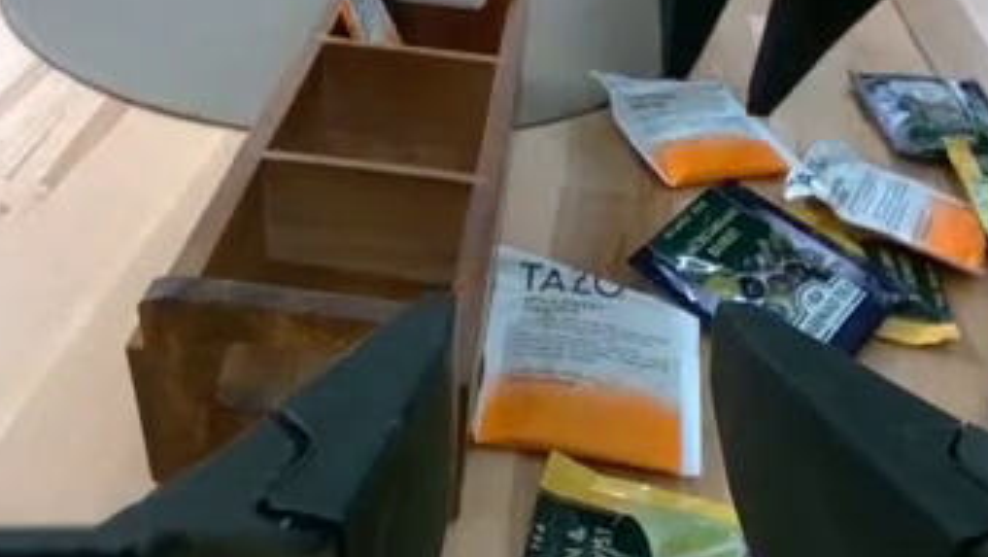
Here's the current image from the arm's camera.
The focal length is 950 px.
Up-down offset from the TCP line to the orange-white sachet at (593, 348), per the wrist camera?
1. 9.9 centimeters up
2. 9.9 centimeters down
2
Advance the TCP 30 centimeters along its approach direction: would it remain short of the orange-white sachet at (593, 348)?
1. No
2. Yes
1
